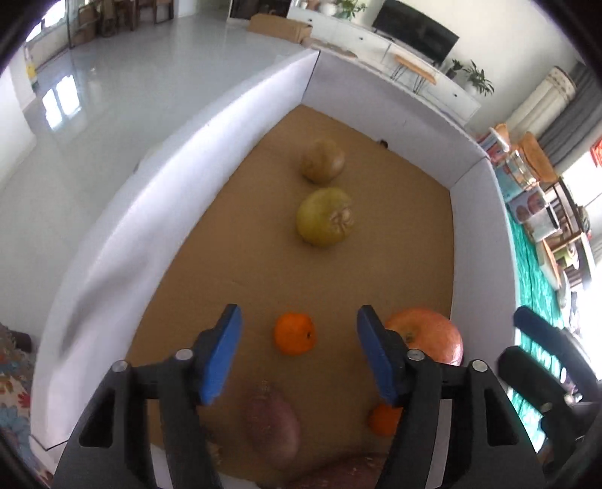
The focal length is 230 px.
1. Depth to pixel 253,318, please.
170 mm
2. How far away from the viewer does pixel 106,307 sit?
98 mm
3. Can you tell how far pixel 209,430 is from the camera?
124 mm
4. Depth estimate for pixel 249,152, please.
231 mm
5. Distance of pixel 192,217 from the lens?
177 mm
